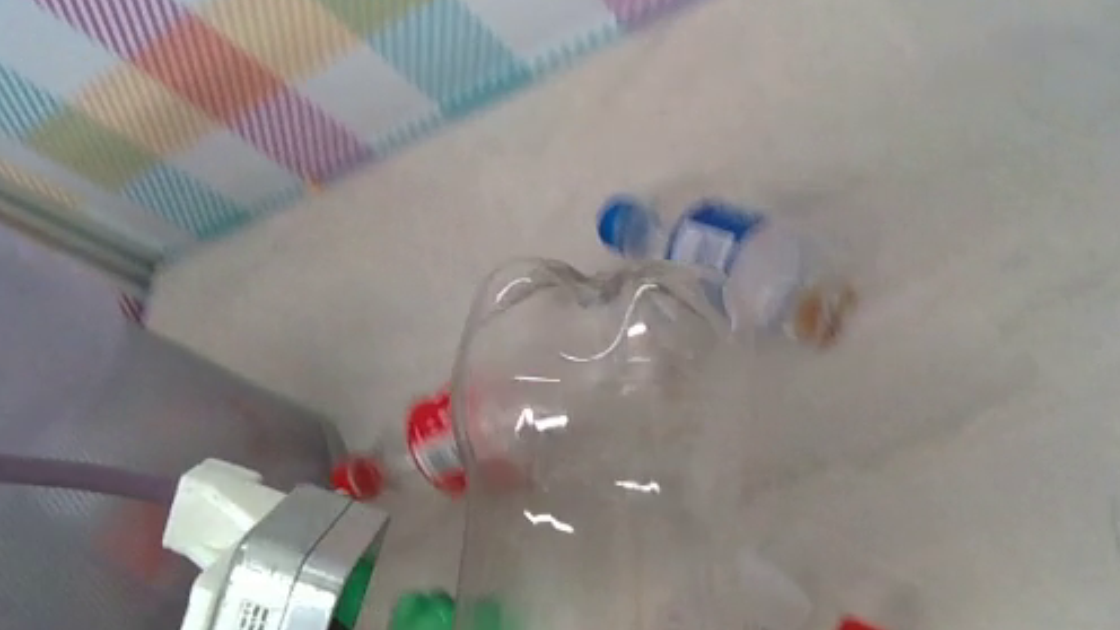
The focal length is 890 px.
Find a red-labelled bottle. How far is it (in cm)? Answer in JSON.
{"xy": [597, 522], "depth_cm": 19.3}
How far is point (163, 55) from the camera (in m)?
0.685
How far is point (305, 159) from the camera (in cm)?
79.3
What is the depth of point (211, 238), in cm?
86.9
